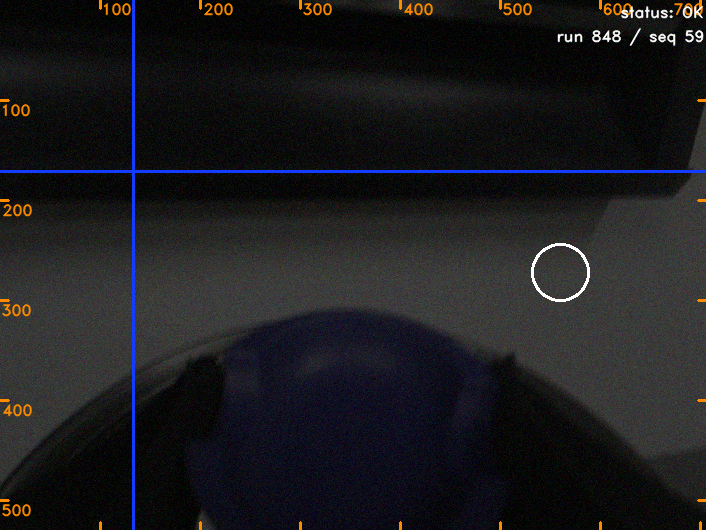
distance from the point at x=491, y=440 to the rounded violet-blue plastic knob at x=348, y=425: 1 inch
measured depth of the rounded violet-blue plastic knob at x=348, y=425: 4 inches
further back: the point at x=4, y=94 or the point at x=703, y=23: the point at x=703, y=23
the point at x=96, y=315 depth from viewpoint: 16 inches
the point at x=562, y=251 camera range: 20 inches
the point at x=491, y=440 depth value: 4 inches
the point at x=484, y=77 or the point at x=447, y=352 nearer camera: the point at x=447, y=352
